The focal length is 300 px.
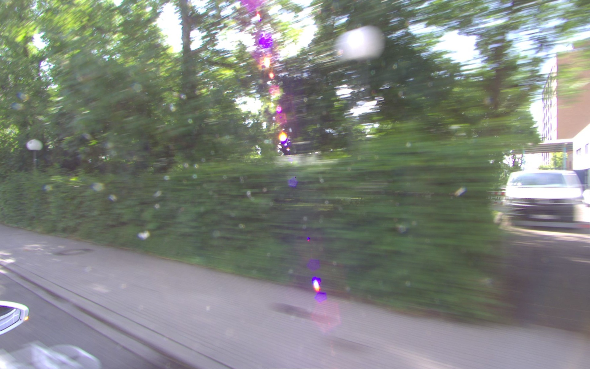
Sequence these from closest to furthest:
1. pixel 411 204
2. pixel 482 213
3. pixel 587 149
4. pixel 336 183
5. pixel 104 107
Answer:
pixel 482 213 < pixel 411 204 < pixel 336 183 < pixel 104 107 < pixel 587 149

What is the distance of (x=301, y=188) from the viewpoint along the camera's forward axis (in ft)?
15.6

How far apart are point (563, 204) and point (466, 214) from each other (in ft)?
29.0

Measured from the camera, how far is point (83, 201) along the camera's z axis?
975cm

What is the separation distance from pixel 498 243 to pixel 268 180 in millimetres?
3346

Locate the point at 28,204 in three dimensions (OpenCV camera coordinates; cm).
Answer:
(-1127, 60, 1273)

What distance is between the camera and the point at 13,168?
15.6 metres

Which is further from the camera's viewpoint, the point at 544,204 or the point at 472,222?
the point at 544,204

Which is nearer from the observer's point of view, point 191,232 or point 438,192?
point 438,192

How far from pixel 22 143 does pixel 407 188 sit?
19664 millimetres

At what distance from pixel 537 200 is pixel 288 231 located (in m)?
9.49

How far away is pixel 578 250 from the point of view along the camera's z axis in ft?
20.8

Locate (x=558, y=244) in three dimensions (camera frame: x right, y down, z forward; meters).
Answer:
(6.22, 1.23, 7.12)

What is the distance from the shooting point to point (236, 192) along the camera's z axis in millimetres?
5514

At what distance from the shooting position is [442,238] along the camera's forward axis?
3486mm

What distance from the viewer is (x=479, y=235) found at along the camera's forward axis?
3.36m

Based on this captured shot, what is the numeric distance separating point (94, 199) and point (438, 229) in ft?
31.3

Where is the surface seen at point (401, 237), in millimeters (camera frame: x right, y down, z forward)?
(1312, 559, 3736)

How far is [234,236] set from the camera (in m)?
5.42

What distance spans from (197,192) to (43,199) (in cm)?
933

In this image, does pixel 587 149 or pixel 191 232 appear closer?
pixel 191 232

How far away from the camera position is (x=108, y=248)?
7777mm

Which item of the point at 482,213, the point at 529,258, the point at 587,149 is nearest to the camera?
the point at 482,213
